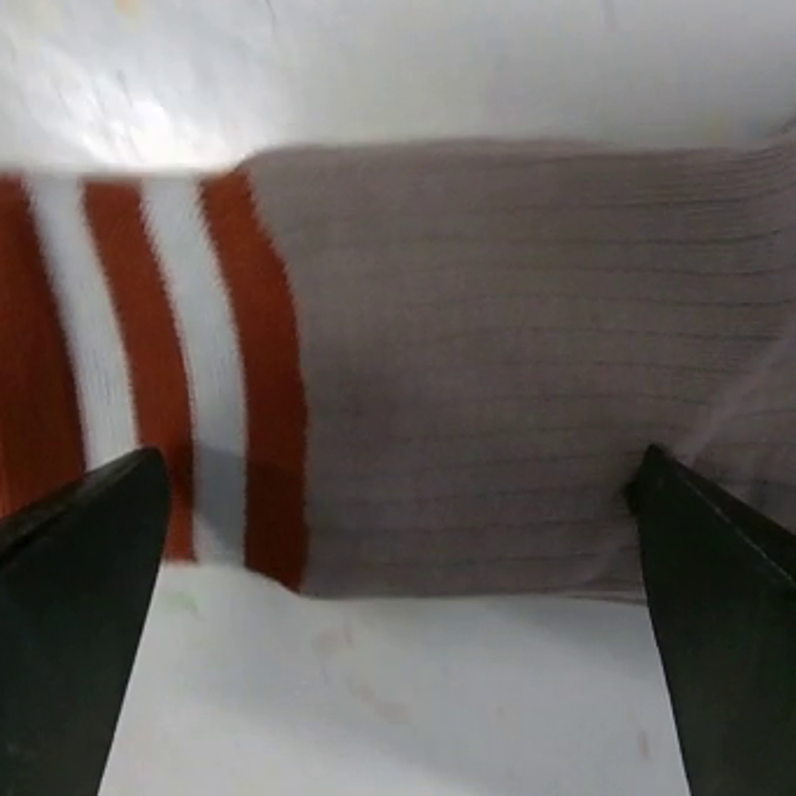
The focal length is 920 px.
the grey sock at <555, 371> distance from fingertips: 0.031 metres.
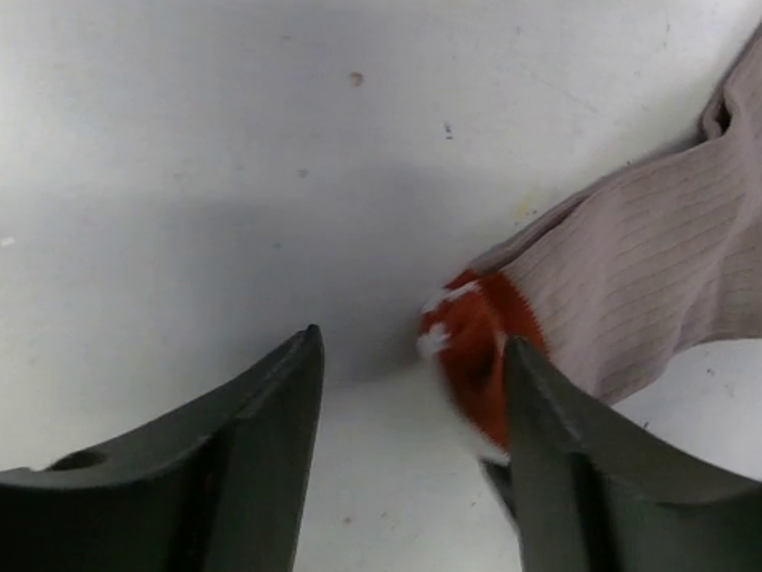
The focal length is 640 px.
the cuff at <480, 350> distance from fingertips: 0.020 metres.
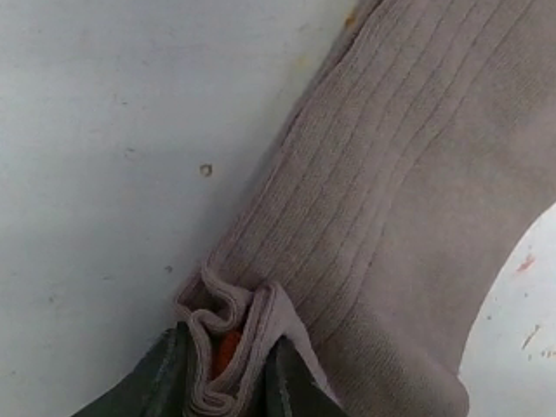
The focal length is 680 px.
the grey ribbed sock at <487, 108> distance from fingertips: 0.083 metres.
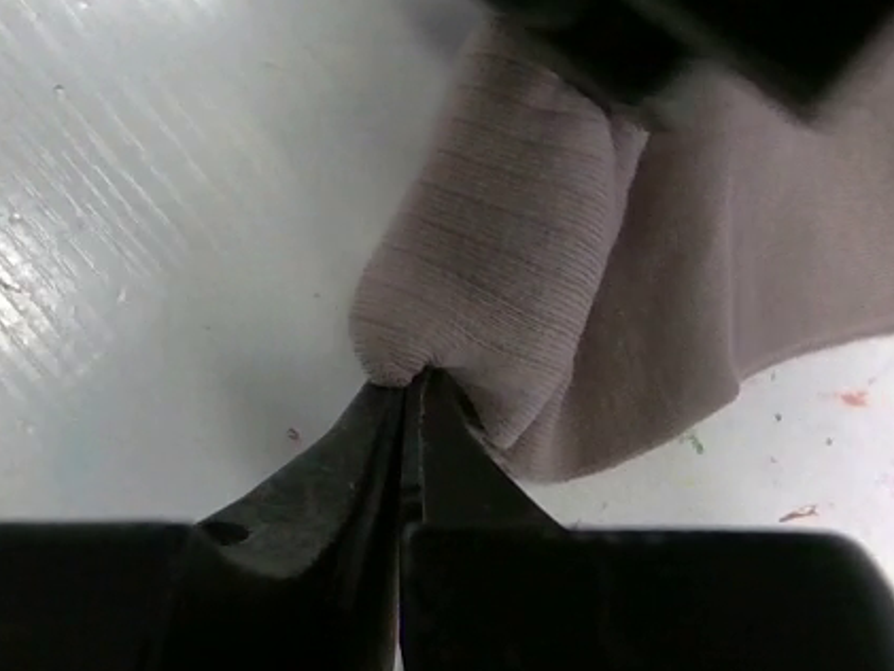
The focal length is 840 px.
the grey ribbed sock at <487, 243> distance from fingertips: 0.030 metres.
